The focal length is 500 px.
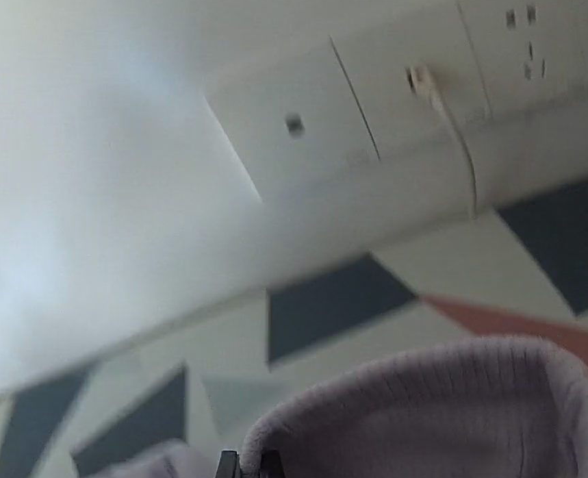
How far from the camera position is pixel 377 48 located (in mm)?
300

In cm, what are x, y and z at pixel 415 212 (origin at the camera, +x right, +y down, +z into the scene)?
(8.7, -2.1, 35.7)

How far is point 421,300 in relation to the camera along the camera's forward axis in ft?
1.017

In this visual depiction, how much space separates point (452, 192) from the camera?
35.1 centimetres

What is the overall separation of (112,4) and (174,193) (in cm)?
13.6

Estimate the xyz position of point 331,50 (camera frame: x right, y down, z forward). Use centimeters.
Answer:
(2.4, -11.7, 29.9)

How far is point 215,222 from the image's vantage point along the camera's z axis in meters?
0.354

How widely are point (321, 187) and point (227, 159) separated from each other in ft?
0.215

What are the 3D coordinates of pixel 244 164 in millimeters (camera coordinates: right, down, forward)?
(-32, -50, 333)

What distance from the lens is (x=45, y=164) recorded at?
320mm

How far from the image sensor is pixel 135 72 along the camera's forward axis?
297 mm

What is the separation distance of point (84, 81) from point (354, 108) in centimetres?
17.1

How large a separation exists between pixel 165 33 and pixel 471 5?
18.9 cm

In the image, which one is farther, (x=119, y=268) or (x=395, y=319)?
(x=119, y=268)

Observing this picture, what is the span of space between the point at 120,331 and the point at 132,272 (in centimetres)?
6.0

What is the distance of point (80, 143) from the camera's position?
0.316 meters

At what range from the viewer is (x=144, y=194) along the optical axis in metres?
0.340

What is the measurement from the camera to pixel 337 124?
32.3 cm

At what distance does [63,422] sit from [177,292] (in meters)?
0.140

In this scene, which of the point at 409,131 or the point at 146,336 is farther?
the point at 146,336

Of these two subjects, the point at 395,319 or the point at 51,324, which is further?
the point at 51,324
